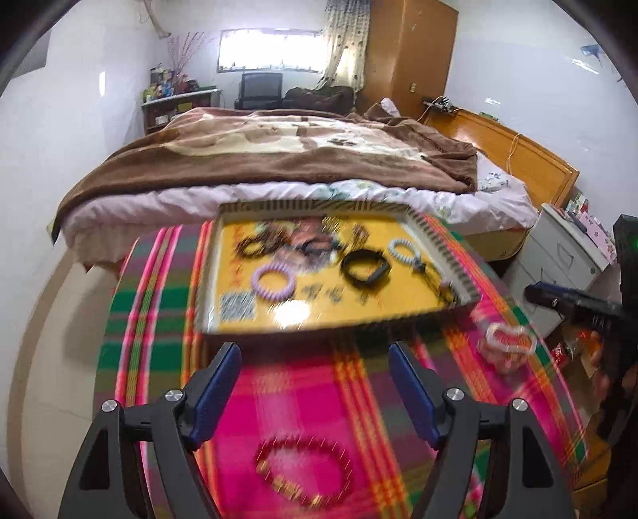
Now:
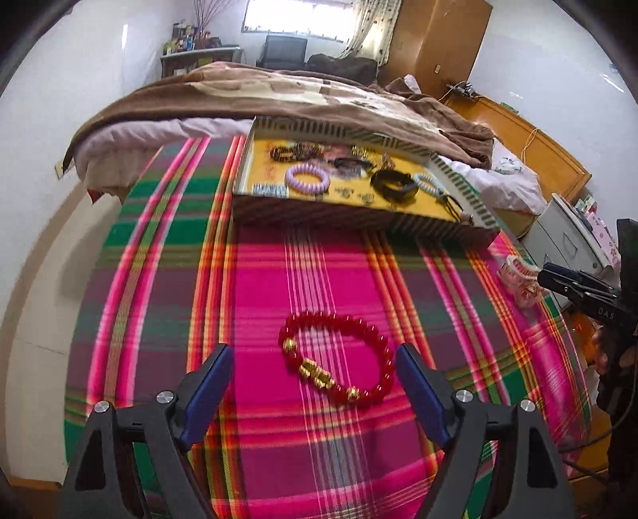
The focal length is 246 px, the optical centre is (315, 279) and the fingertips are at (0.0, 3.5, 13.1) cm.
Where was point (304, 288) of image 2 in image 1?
[273, 413]
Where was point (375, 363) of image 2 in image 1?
[338, 474]
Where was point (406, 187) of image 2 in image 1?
[377, 271]
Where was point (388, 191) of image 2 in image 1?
[358, 281]
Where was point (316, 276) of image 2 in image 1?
[285, 399]
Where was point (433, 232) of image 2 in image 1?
[406, 322]
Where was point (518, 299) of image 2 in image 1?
[500, 367]
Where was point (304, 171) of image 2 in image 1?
[271, 271]
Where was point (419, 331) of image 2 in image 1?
[383, 439]
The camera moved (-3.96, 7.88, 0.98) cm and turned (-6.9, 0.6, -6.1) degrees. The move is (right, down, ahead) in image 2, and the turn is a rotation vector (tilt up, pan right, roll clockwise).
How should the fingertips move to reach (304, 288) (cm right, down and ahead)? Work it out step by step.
Same point in image 1: (273, 413)
Lens distortion: too large to triangulate
Depth by eye ≈ 18.4 cm
Right of the camera = (x − centre x) × depth / focal length = (304 − 315) × 18.4 / 246 = -0.8 cm
Down from the camera = (y − centre y) × depth / focal length = (288 − 279) × 18.4 / 246 = 0.7 cm
From the fingertips = (right, down, depth) − fingertips = (-0.8, 0.7, 18.4) − (0.0, 3.5, 13.1) = (-0.8, -2.8, 5.3) cm
Between the fingers? no
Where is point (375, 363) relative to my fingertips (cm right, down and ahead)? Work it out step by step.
Same point in image 1: (338, 474)
Lens distortion: too large to triangulate
Depth by eye ≈ 15.7 cm
Right of the camera ≈ 4.1 cm
Down from the camera ≈ 5.8 cm
From the fingertips = (right, down, depth) − fingertips = (4.1, 5.8, 15.7) − (0.0, 3.5, 13.1) = (4.1, 2.3, 2.6) cm
Between the fingers? no
